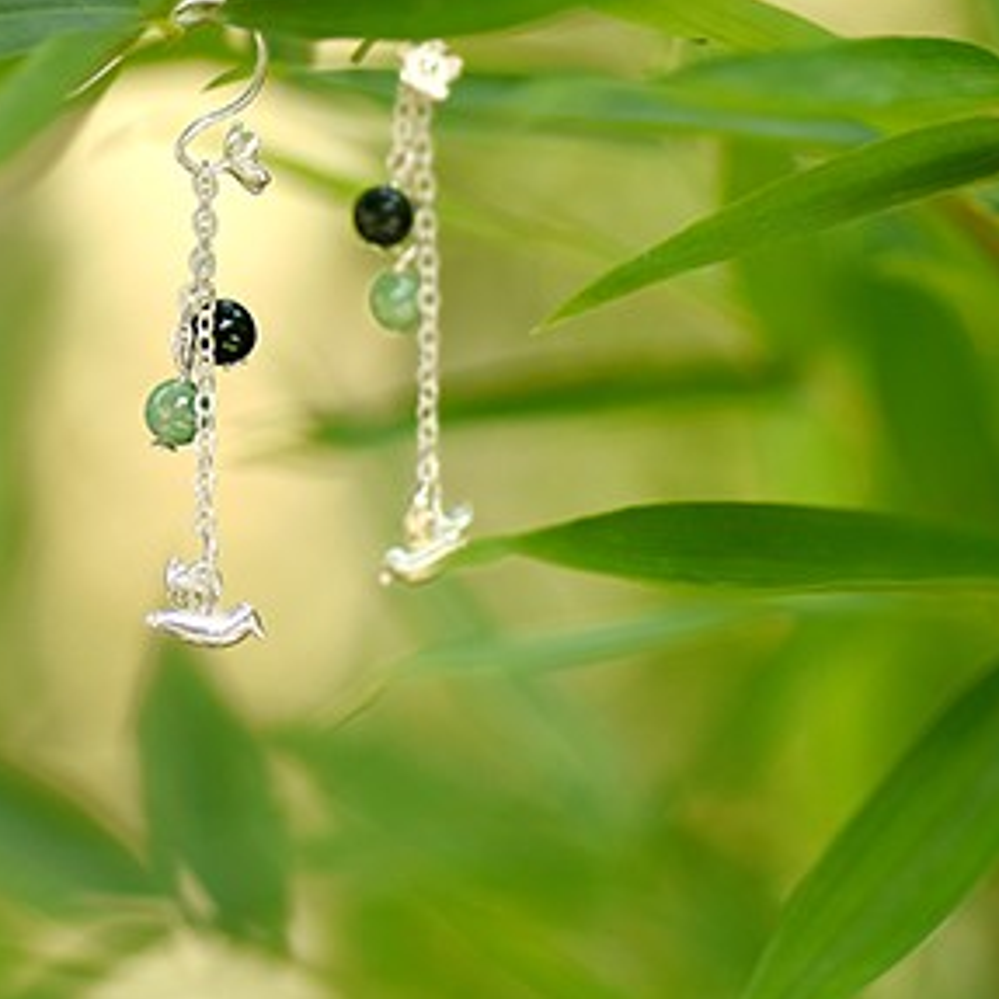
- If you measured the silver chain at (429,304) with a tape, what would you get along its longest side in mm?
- That's around 48 millimeters.
